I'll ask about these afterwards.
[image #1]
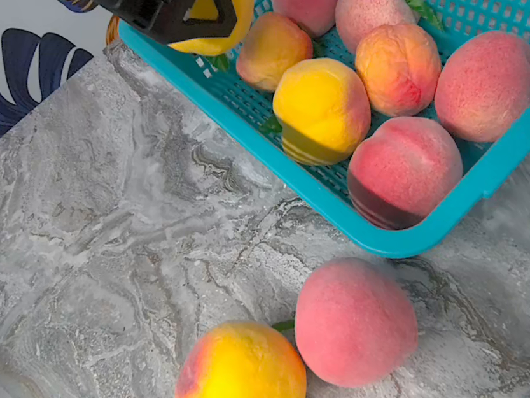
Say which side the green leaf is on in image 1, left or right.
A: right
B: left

A

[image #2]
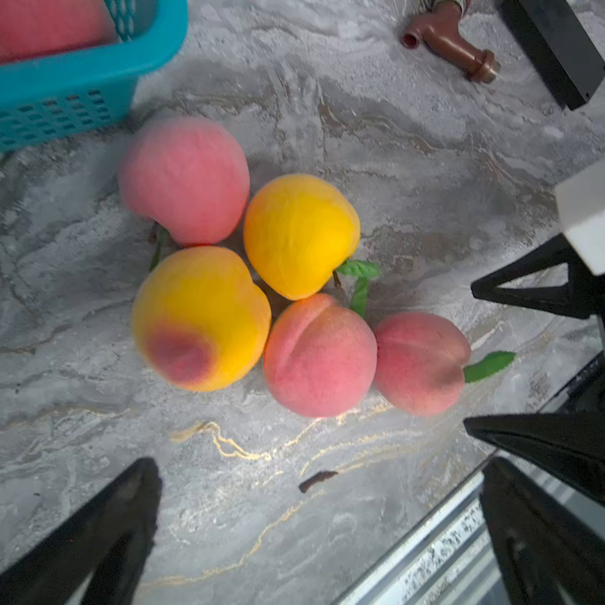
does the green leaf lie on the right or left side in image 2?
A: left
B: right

B

